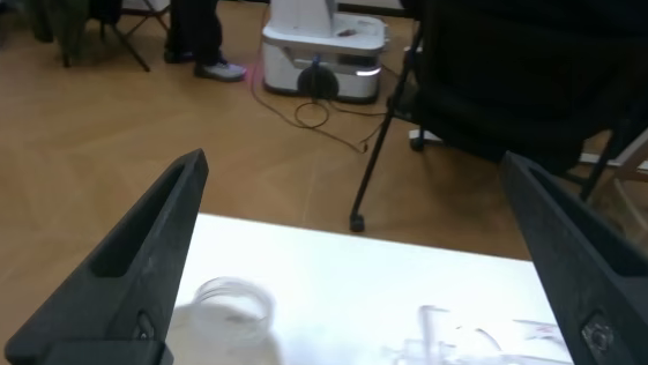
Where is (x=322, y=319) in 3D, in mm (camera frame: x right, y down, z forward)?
(-1, 92, 253)

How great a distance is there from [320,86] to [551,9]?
1237mm

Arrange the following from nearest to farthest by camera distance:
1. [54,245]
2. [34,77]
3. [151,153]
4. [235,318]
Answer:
1. [235,318]
2. [54,245]
3. [151,153]
4. [34,77]

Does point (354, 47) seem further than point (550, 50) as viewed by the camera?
Yes

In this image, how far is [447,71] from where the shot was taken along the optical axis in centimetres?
87.9

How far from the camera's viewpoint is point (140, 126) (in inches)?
62.23

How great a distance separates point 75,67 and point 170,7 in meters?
0.61

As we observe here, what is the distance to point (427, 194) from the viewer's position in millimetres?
1394

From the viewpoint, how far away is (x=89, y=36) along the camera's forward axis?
2.21m

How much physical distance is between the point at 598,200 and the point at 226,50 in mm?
1981

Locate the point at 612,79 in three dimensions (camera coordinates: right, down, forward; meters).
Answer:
(0.540, -0.193, 0.688)

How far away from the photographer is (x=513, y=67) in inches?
29.73

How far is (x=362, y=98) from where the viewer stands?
1.80 metres

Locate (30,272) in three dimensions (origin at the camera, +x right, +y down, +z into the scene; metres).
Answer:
(-0.825, 0.252, 1.042)

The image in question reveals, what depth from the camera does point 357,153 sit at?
5.079 feet

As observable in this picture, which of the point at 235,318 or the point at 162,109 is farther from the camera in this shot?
the point at 162,109

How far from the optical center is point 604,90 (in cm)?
71.7

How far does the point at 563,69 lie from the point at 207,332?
0.79 m

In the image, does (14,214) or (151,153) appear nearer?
(14,214)

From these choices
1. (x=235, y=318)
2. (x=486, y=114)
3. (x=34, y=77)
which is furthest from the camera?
(x=34, y=77)

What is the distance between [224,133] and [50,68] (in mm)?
1110

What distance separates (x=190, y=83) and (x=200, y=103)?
8.20 inches

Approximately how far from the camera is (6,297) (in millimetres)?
979
